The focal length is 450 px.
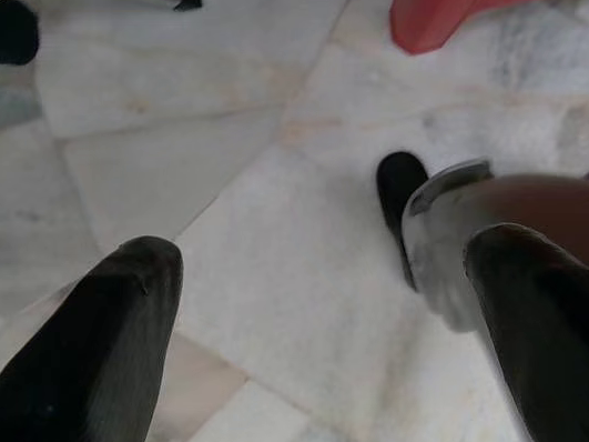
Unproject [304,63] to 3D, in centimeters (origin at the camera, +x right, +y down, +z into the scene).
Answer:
(1.4, -20.8, 60.1)

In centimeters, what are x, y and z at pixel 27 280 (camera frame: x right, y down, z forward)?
(-39.7, 8.8, 66.9)

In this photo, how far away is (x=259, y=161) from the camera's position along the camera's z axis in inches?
24.46

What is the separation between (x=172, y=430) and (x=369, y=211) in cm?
43.9

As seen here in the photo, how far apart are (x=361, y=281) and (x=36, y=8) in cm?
58.7

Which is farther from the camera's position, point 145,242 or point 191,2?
point 191,2

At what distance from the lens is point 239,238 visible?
24.99 inches

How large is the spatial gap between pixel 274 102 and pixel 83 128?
274 mm

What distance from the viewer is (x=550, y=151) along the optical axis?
585 millimetres

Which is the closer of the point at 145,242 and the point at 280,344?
the point at 145,242

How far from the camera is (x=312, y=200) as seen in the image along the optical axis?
0.619 meters

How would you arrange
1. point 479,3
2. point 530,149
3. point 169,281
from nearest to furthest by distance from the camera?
1. point 169,281
2. point 479,3
3. point 530,149

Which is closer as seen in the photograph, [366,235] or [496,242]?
[496,242]

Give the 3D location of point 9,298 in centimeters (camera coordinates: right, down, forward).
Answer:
(-42.7, 11.6, 67.4)

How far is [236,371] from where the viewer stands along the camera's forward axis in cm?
65.5

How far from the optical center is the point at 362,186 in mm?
611

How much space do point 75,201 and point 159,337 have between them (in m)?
0.636

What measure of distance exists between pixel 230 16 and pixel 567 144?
47.3 centimetres

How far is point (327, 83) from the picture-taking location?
1.972 ft

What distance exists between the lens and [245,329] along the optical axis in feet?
2.122

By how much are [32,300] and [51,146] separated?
0.231m

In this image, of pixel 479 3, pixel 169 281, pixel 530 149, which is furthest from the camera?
pixel 530 149

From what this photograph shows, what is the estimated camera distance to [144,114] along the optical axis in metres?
0.630
